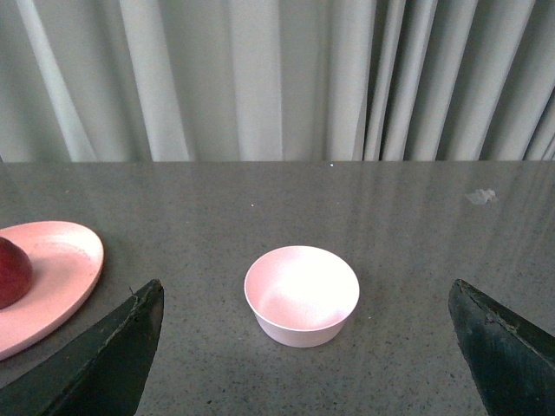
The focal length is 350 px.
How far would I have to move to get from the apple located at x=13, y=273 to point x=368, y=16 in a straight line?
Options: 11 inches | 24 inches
24 inches
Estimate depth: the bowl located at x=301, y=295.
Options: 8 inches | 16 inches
16 inches
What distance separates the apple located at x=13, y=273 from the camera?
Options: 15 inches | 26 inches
15 inches
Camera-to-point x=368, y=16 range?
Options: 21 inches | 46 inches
21 inches
